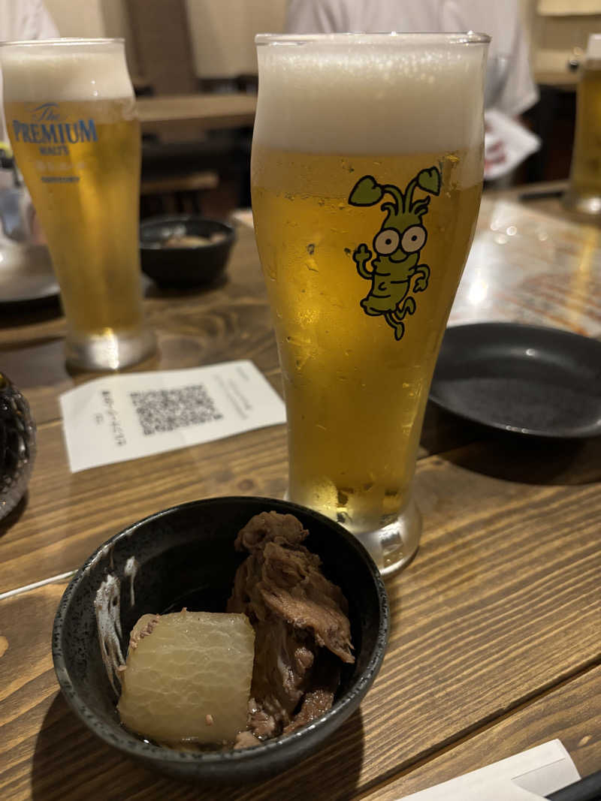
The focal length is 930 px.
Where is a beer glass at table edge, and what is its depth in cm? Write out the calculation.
Location: (363, 253)
Edges: (371, 37), (379, 565)
Apparent size = sqrt((379 - 371)^2 + (565 - 37)^2) = 528 px
Actual size ≈ 17.0 cm
Depth = focal length * actual size / apparent size = 930 * 17.0 / 528 = 29.9 cm
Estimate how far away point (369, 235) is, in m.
0.29
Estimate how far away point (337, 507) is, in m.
0.35
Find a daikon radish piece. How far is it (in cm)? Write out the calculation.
Location: (188, 677)
Edges: (135, 731), (246, 618)
Apparent size = sqrt((246 - 135)^2 + (731 - 618)^2) = 158 px
Actual size ≈ 4.6 cm
Depth = focal length * actual size / apparent size = 930 * 4.6 / 158 = 27.1 cm
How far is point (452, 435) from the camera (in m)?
0.43
